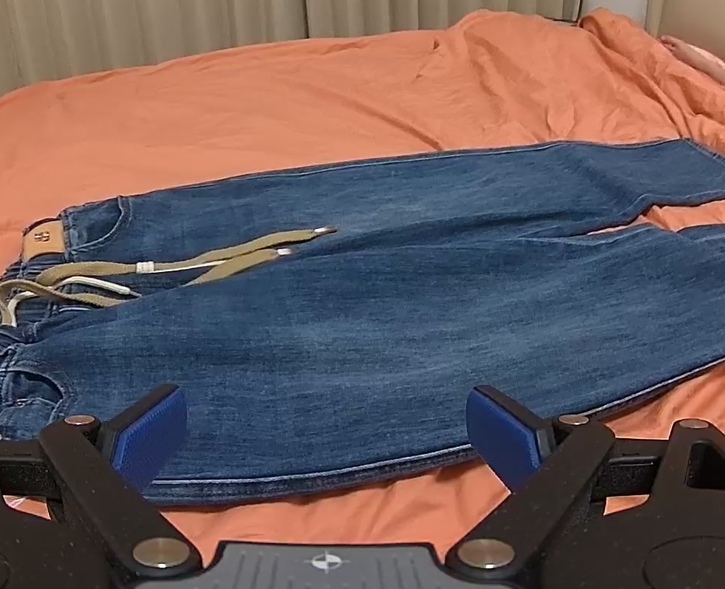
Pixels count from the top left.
Find the real distance, not the image one, between point column 64, row 55 and point column 110, row 114.
A. 31.4 inches
B. 12.6 inches
C. 19.9 inches
D. 7.9 inches
-> A
i need the depth for point column 50, row 564
A. 2.1 inches
B. 0.5 inches
C. 1.0 inches
-> A
Depth check: is point column 64, row 55 in front of point column 112, row 521 from the camera's point of view?
A. Yes
B. No
-> B
What distance separates point column 375, row 132 from the camera?
A. 138.3 inches
B. 29.2 inches
C. 13.4 inches
D. 63.5 inches
-> B
Of the two, point column 587, row 6 and point column 110, row 114, which is closest to the camera?
A. point column 110, row 114
B. point column 587, row 6
-> A
Could you tell me how far apart point column 50, row 564 and point column 112, row 521 really are? (Unit: inches)
-> 0.5 inches
